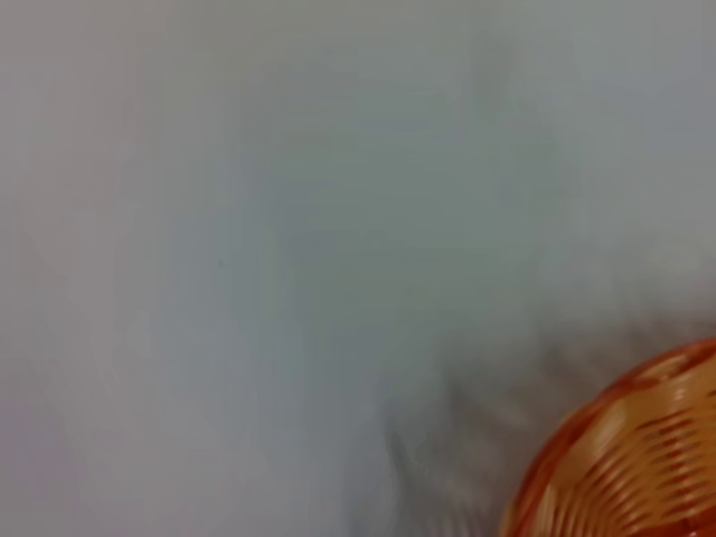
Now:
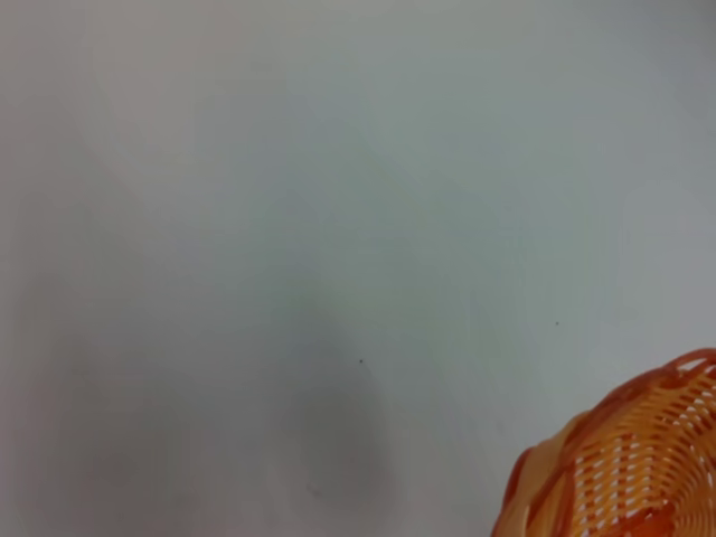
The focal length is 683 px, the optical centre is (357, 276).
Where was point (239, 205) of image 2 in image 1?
out of view
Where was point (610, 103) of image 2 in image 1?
out of view
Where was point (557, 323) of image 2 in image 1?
out of view
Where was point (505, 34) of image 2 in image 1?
out of view
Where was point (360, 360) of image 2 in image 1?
out of view
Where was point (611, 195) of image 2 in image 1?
out of view
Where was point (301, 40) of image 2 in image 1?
out of view
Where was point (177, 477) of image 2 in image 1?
[683, 298]
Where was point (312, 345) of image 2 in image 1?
out of view
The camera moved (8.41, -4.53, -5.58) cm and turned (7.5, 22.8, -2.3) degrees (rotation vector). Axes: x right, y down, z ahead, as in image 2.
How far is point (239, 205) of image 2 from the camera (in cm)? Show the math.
Match in image 1: out of view, so can't triangulate
Estimated depth ≈ 31.5 cm
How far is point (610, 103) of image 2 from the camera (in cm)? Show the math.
Match in image 1: out of view, so can't triangulate
Estimated depth ≈ 41.4 cm
